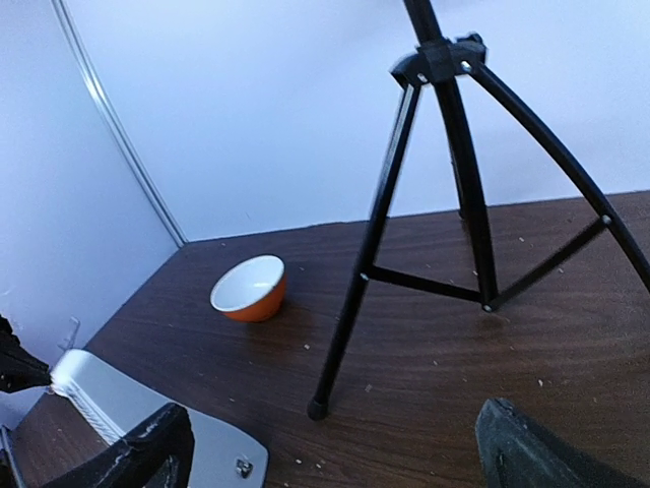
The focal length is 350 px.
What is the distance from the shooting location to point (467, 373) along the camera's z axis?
0.948ft

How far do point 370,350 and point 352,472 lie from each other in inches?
5.55

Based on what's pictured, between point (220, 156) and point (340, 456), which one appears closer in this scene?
point (340, 456)

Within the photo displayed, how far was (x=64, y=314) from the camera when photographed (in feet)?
2.125

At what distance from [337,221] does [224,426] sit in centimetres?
45.9

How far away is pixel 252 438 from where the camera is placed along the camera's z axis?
0.290m

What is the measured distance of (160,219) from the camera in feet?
2.992

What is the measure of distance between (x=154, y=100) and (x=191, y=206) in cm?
29.1

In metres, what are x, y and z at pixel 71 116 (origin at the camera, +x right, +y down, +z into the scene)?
(-0.665, -0.323, 0.676)

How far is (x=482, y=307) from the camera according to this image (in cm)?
32.5

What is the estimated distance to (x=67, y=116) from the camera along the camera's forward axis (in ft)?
2.184

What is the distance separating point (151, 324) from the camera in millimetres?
597

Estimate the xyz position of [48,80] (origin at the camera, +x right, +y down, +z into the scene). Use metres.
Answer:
(-0.715, -0.409, 0.606)

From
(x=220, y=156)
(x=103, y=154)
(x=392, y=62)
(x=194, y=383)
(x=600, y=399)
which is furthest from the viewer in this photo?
(x=103, y=154)

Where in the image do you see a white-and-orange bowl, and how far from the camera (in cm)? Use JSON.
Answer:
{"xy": [249, 288], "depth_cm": 52.2}

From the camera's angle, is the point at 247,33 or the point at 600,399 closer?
the point at 600,399

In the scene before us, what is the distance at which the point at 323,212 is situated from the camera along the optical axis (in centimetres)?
67.1

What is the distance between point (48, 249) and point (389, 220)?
77.2cm
